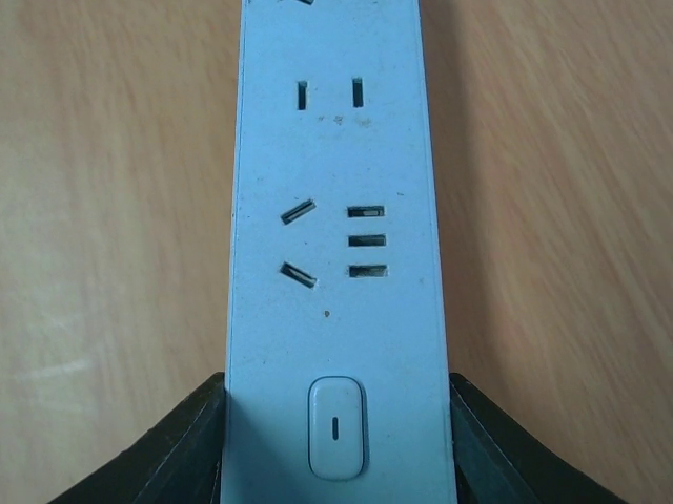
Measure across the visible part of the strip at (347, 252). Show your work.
Physical size ~ 4.3 cm
Edges: (230, 252), (439, 252)
Apparent size = 439 - 230 = 209 px
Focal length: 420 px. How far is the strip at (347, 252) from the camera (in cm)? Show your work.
Distance from the camera = focal length * physical size / apparent size = 420 * 4.3 / 209 = 8.6 cm
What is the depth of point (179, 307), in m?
0.110
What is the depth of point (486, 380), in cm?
10.6
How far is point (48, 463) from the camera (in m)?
0.101
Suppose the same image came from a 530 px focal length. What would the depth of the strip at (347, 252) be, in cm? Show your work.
Distance from the camera = focal length * physical size / apparent size = 530 * 4.3 / 209 = 10.9 cm
